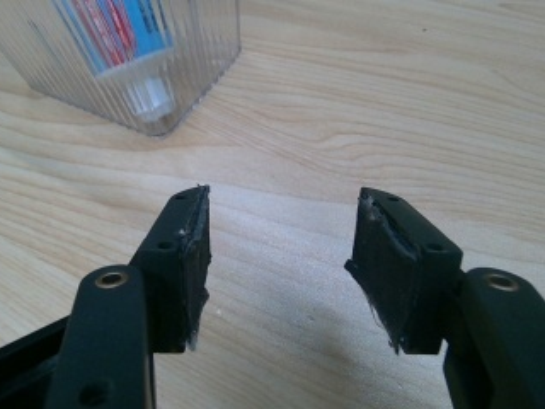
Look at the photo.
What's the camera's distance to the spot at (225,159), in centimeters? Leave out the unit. 17.0
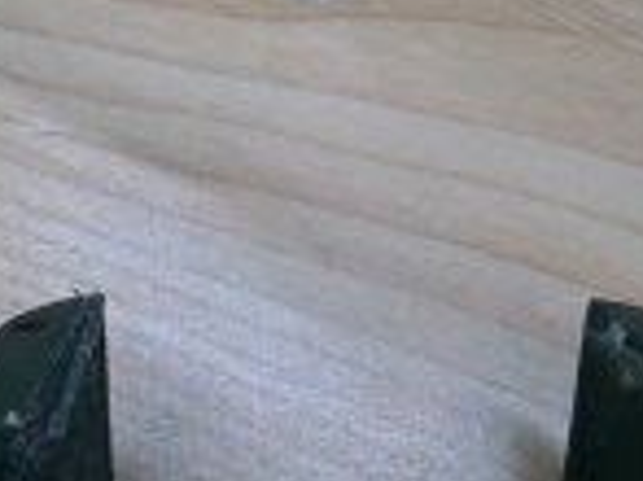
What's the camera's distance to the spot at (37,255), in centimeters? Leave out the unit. 12.2
